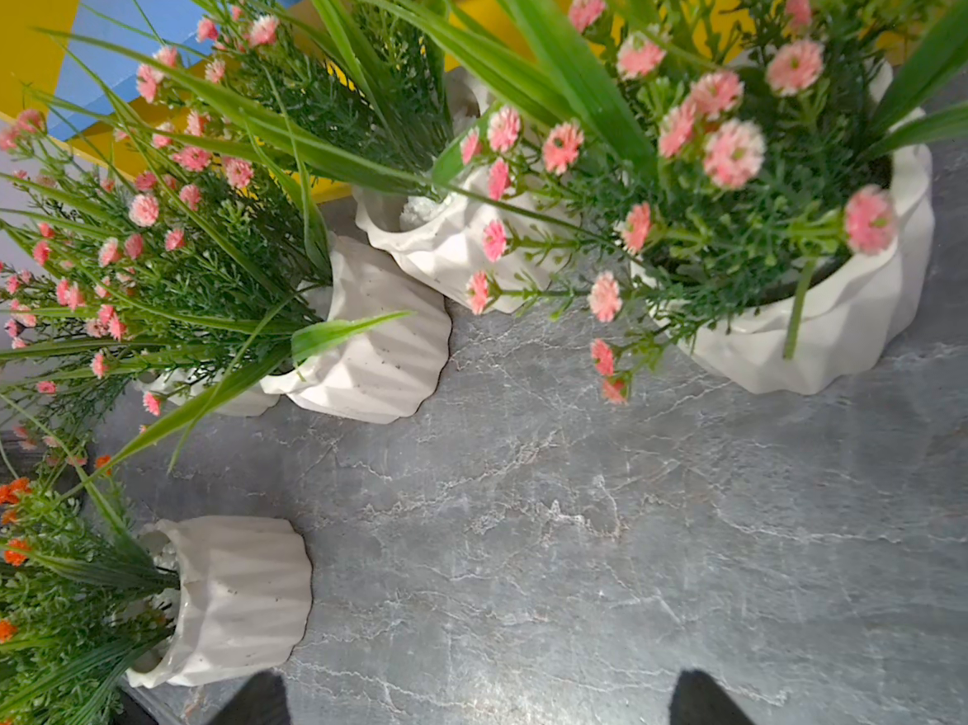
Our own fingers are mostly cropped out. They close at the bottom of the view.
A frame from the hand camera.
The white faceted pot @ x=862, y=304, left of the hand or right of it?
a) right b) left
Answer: a)
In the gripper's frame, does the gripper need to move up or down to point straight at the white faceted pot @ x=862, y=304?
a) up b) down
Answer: a)
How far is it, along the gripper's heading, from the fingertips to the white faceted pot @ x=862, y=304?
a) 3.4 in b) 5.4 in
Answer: a)
